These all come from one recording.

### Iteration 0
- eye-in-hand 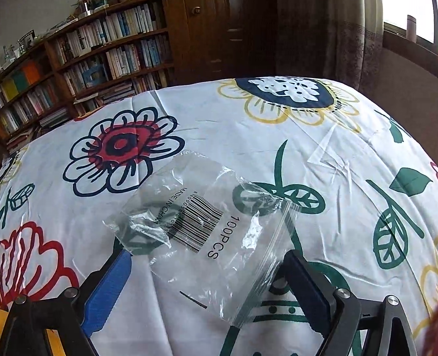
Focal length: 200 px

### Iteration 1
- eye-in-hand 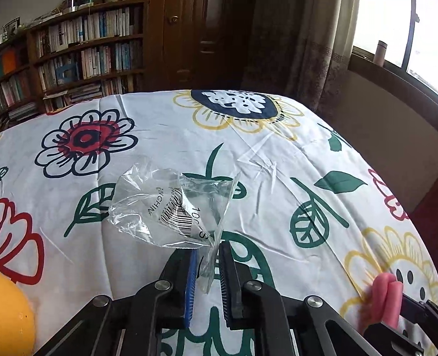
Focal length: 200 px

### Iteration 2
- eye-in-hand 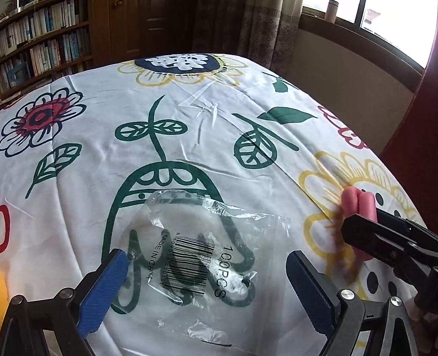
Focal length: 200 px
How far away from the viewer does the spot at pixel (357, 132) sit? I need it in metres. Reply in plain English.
The distance from the camera to the spot at pixel (357, 132) is 0.90 meters.

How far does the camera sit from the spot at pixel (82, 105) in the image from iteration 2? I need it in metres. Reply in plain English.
The estimated depth of the spot at pixel (82, 105) in the image from iteration 2 from the camera is 0.20 meters.

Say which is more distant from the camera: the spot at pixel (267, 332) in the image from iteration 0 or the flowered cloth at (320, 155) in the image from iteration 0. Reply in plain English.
In terms of distance to the camera, between the spot at pixel (267, 332) in the image from iteration 0 and the flowered cloth at (320, 155) in the image from iteration 0 the larger belongs to the flowered cloth at (320, 155) in the image from iteration 0.

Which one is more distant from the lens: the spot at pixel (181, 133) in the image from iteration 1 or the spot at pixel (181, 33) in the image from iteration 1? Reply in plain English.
Depth comparison of the spot at pixel (181, 133) in the image from iteration 1 and the spot at pixel (181, 33) in the image from iteration 1: the farther is the spot at pixel (181, 33) in the image from iteration 1.

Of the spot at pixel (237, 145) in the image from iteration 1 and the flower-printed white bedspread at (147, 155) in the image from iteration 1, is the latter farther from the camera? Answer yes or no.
No.

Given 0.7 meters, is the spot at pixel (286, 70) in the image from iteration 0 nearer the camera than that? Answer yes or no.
No.

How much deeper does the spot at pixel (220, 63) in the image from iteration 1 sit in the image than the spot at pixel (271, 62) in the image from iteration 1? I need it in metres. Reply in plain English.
Taking the spot at pixel (271, 62) in the image from iteration 1 as the reference, the spot at pixel (220, 63) in the image from iteration 1 is farther away by 0.25 meters.

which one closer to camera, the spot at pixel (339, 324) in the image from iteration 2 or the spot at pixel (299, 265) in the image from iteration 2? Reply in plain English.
Of the spot at pixel (339, 324) in the image from iteration 2 and the spot at pixel (299, 265) in the image from iteration 2, nearest the camera position is the spot at pixel (339, 324) in the image from iteration 2.

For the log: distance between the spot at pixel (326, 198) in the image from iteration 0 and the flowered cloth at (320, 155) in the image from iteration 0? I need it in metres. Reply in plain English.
The segment joining the spot at pixel (326, 198) in the image from iteration 0 and the flowered cloth at (320, 155) in the image from iteration 0 has a length of 0.05 meters.

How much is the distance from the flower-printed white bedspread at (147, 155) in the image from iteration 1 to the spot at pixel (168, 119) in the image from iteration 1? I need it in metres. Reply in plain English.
The flower-printed white bedspread at (147, 155) in the image from iteration 1 and the spot at pixel (168, 119) in the image from iteration 1 sit about 0.08 meters from each other.

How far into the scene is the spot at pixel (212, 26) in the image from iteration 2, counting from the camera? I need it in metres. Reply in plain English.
The depth of the spot at pixel (212, 26) in the image from iteration 2 is 1.17 meters.

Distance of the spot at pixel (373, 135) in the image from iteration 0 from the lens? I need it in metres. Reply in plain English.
The distance between the lens and the spot at pixel (373, 135) in the image from iteration 0 is 0.20 meters.

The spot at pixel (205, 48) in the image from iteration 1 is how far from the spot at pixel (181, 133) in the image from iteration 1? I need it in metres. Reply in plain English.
From the spot at pixel (181, 133) in the image from iteration 1 to the spot at pixel (205, 48) in the image from iteration 1 it is 1.52 meters.

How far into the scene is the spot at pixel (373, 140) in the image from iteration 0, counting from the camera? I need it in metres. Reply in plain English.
From the look of it, the spot at pixel (373, 140) in the image from iteration 0 is 0.20 meters from the camera.

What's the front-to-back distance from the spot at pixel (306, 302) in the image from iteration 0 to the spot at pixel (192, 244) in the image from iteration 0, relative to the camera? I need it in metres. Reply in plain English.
Taking the spot at pixel (306, 302) in the image from iteration 0 as the reference, the spot at pixel (192, 244) in the image from iteration 0 is farther away by 0.04 meters.

